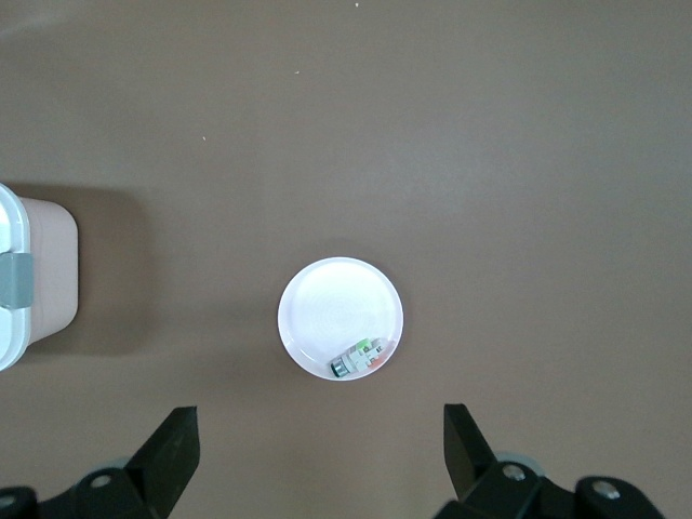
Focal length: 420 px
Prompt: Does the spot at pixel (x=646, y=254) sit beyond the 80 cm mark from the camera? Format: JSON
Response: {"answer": false}

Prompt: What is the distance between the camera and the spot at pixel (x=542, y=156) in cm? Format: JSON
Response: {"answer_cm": 61}

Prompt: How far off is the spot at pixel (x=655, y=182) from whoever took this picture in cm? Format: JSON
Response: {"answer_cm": 61}

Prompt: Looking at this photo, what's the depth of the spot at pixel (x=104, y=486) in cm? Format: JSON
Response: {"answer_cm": 10}

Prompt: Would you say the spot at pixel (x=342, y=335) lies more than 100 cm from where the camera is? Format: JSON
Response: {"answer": false}

